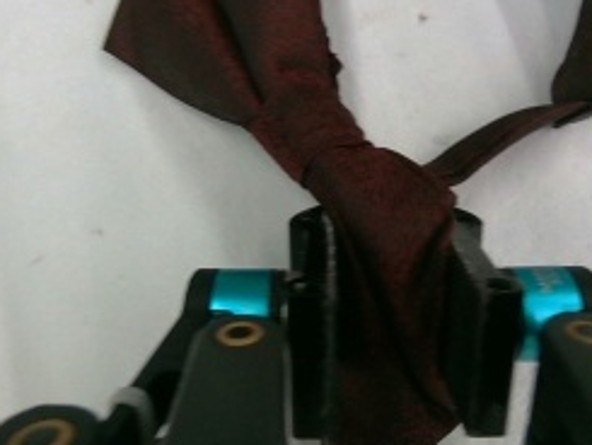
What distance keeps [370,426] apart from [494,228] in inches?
2.11

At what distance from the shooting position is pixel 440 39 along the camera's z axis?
126 mm

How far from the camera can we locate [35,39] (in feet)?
0.444

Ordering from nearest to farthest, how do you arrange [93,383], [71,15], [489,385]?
[489,385] < [93,383] < [71,15]

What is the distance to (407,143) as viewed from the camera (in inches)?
4.74

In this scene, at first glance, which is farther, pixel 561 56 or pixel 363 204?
pixel 561 56

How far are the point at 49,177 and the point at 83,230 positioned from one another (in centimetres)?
1.6

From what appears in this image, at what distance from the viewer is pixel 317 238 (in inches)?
3.37

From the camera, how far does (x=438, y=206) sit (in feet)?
0.281

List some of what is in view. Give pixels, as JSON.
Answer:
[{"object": "bow tie", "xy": [346, 182]}]

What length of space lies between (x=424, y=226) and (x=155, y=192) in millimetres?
66

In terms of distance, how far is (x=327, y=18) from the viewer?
13.0cm

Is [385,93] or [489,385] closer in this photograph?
[489,385]

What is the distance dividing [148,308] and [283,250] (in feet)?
0.105

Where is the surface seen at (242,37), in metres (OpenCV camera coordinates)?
(-0.010, -0.036, 0.102)

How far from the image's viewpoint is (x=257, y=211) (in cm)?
12.0

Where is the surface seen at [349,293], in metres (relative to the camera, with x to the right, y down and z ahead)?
(0.009, 0.012, 0.084)

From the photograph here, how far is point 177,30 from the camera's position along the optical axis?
10.6 centimetres
